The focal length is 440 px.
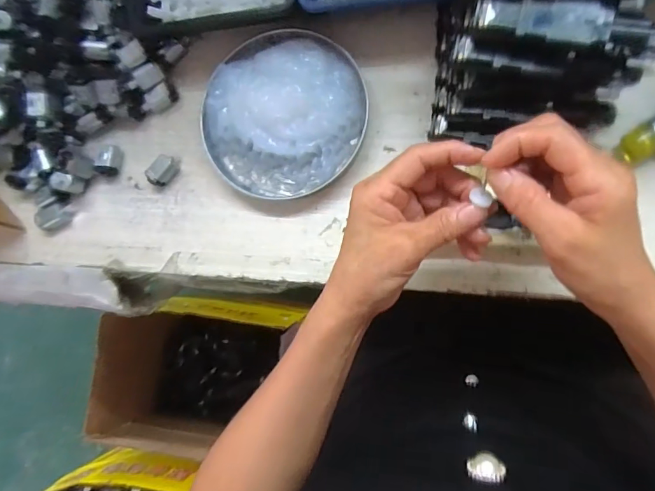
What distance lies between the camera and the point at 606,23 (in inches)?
9.77

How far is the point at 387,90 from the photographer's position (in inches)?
14.87

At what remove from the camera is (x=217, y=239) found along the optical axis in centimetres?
40.7

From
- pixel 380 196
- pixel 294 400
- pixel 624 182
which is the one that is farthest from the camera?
pixel 294 400

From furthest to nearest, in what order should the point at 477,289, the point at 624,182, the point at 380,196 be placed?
1. the point at 477,289
2. the point at 380,196
3. the point at 624,182

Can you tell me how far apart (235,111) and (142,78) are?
9.7cm

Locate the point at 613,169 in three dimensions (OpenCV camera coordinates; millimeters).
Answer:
(138, -36, 200)

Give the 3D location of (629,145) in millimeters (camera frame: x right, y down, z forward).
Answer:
(231, -76, 317)

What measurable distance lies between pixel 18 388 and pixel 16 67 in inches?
47.85

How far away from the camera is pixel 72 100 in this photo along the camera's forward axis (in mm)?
423

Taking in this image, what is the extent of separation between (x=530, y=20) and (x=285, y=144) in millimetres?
205

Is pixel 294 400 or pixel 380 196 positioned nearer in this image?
pixel 380 196

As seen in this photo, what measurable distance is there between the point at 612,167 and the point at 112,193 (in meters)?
0.408

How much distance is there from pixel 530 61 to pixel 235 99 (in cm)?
23.7

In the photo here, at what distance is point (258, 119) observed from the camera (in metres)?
0.378

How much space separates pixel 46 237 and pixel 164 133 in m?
0.159

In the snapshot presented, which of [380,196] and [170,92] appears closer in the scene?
[380,196]

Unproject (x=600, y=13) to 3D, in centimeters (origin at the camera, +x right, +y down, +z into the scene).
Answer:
(16.3, -13.8, 24.8)

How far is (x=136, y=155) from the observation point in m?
0.426

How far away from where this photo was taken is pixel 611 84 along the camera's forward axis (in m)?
0.271

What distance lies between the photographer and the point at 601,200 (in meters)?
0.203

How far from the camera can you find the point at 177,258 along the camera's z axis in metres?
0.413

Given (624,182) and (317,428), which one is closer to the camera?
(624,182)
